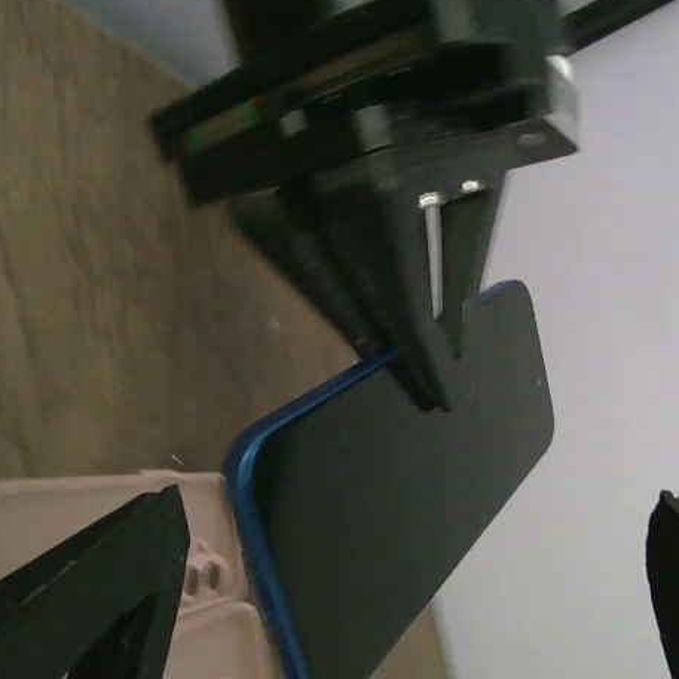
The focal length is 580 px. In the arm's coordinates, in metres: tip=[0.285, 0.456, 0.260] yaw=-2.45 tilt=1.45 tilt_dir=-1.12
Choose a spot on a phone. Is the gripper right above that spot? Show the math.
Phone: at (364, 494)
Where the gripper would land: left of the picture
Gap right in the picture: about 0.026 m
Gap up in the picture: about 0.032 m
Picture right, in the arm's axes = (cos(yaw), sin(yaw)) = (cos(-2.45), sin(-2.45)) = (-0.770, -0.638)
Picture up, in the arm's axes = (-sin(yaw), cos(yaw)) = (0.638, -0.770)
Move = gap right * picture right + gap up * picture up = 0.026 * (-0.770, -0.638) + 0.032 * (0.638, -0.770) = (0.000, -0.041) m
New position = tip + move = (0.285, 0.456) + (0.000, -0.041) = (0.285, 0.415) m
Length of the move = sqrt(0.000^2 + (-0.041)^2) = 0.041 m
Lined up (within 0.02 m)? 0.041 >= 0.02, so no
